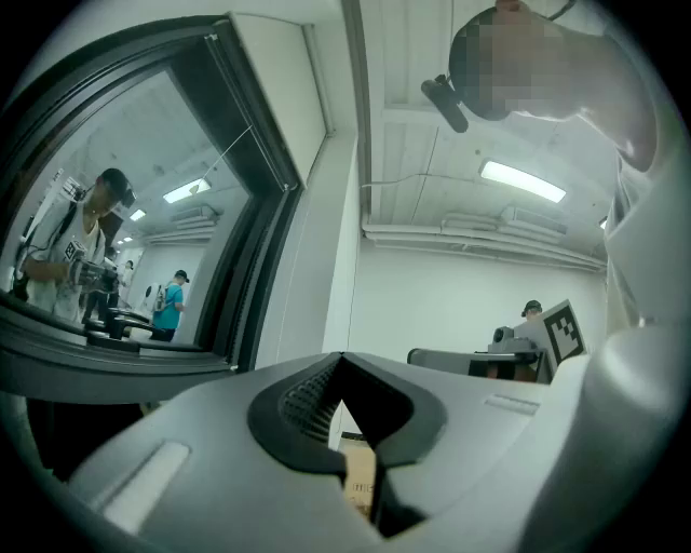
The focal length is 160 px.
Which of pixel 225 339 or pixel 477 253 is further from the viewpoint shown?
pixel 477 253

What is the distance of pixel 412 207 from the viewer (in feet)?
6.249

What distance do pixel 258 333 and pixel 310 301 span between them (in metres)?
0.204

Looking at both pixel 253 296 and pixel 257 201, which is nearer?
pixel 253 296

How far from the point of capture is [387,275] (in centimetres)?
212.3

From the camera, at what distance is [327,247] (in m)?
0.609

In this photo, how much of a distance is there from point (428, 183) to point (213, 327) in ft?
6.921

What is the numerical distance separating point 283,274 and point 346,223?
383 mm

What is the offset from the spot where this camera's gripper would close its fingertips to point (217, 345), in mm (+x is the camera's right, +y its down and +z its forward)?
(-420, 180, 322)

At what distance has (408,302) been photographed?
6.417 ft

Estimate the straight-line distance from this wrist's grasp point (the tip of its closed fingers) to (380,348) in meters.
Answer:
1.951

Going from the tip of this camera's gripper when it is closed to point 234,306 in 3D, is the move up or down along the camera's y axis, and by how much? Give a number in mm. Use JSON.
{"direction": "down", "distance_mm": 53}

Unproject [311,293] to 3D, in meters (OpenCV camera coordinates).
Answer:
(-0.109, 0.065, 0.550)

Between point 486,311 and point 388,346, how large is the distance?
141.7cm

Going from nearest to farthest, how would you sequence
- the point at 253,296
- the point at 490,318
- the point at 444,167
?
the point at 253,296, the point at 444,167, the point at 490,318

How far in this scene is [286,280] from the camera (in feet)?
1.920

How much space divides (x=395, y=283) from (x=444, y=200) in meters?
1.211

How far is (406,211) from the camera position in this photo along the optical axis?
197.3cm

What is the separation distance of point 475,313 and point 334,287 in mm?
2163

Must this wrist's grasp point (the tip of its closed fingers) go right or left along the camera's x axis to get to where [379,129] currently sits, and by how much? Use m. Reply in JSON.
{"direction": "right", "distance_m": 0.264}

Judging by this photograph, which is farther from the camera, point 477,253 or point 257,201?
point 477,253

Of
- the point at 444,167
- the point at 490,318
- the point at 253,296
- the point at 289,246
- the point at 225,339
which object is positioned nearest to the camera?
the point at 225,339

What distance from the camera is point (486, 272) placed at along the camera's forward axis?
6.219 feet

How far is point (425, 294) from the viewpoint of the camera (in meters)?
1.956

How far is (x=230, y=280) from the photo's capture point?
0.518 meters

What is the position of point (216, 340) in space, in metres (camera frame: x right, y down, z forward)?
(-0.420, 0.221, 0.437)

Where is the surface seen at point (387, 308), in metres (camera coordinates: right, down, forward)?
(0.548, 0.428, 1.976)
